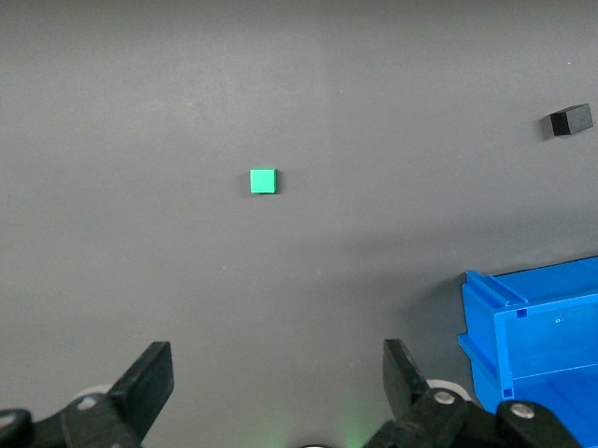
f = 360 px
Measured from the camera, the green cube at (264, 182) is 56.8 cm away.
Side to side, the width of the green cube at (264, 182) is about 4.2 cm.
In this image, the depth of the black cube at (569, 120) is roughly 54.1 cm.
